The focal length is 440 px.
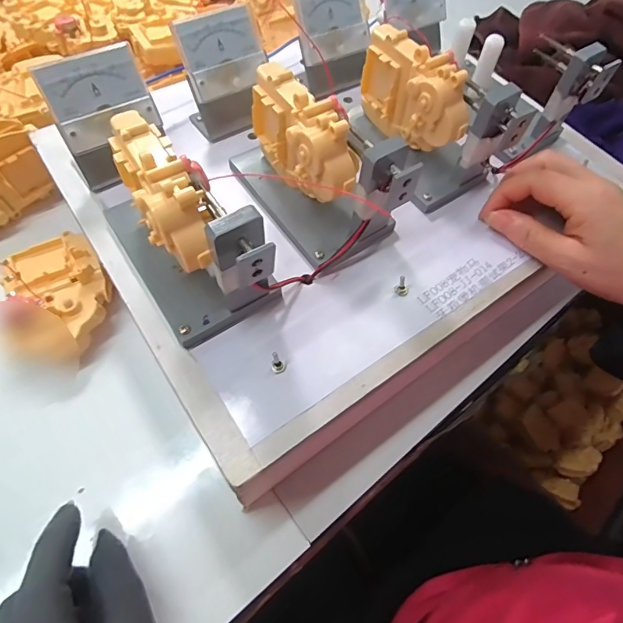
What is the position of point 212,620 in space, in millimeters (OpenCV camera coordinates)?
(-56, 176, 268)

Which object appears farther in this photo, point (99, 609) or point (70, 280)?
point (70, 280)

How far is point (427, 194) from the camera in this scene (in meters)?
0.325

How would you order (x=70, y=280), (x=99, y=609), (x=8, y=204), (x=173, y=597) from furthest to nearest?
(x=8, y=204)
(x=70, y=280)
(x=173, y=597)
(x=99, y=609)

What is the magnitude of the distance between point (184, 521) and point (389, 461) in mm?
142

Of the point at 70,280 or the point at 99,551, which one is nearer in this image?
the point at 99,551

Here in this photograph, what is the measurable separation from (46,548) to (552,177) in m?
0.368

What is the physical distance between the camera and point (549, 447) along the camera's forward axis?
35.55 inches

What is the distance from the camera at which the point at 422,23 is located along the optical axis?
0.396m

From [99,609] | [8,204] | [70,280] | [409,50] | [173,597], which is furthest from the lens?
[8,204]

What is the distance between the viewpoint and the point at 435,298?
29.5 centimetres

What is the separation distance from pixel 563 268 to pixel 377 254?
0.417ft

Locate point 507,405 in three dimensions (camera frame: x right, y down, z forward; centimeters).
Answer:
(43.0, 20.3, 95.9)

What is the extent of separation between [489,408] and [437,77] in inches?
32.98

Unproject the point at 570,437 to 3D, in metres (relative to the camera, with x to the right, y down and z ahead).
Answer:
(0.536, 0.258, 0.907)

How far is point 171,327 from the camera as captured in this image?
0.271 m

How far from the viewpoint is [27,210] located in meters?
0.396

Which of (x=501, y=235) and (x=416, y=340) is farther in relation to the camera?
(x=501, y=235)

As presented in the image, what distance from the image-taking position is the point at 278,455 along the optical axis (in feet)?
0.801

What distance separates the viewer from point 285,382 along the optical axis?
0.866 feet

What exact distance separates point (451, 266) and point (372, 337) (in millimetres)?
82

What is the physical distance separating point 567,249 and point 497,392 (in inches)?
29.95

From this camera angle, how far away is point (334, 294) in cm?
29.4
